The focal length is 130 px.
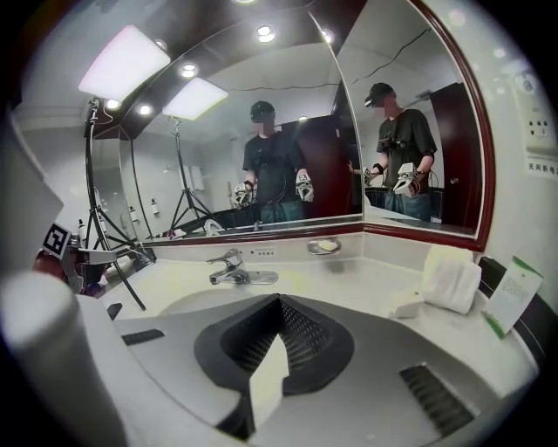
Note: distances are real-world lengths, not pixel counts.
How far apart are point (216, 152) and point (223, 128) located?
1.252 ft

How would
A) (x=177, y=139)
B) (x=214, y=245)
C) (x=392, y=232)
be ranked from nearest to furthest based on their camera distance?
(x=392, y=232) < (x=214, y=245) < (x=177, y=139)

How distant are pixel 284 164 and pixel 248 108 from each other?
1.342m

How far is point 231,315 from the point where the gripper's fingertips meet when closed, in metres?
0.046

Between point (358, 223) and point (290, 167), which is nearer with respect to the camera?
point (358, 223)

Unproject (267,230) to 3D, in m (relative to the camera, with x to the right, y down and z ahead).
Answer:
(-0.048, 0.017, 0.478)

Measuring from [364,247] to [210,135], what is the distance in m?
2.402

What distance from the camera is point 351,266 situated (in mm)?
397

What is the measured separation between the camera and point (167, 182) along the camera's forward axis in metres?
1.242

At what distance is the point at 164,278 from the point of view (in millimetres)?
488

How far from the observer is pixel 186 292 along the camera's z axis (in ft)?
1.277

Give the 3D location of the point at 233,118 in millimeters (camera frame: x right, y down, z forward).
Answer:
(-699, -1603, 1570)

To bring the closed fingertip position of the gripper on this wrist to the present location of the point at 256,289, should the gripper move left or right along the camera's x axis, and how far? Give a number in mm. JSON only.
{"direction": "left", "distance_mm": 66}

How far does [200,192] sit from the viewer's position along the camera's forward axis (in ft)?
5.859

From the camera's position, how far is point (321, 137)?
134.3cm

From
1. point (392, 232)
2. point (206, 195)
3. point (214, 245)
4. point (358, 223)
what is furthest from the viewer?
point (206, 195)

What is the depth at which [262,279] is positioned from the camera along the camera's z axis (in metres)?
0.420

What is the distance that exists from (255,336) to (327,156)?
171.2 cm

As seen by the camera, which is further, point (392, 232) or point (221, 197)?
point (221, 197)

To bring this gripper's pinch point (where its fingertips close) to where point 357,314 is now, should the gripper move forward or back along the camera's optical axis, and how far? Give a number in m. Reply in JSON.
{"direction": "back", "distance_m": 0.047}

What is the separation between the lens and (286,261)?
49.2 centimetres

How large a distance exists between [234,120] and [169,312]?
2.294 m

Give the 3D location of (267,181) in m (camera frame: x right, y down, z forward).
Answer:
(-0.107, -0.370, 1.044)

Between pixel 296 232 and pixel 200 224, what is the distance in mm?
1738

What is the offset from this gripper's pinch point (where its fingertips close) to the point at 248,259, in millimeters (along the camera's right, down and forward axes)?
(-122, 85, 419)

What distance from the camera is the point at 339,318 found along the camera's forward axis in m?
0.061

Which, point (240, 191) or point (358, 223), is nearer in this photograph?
point (358, 223)
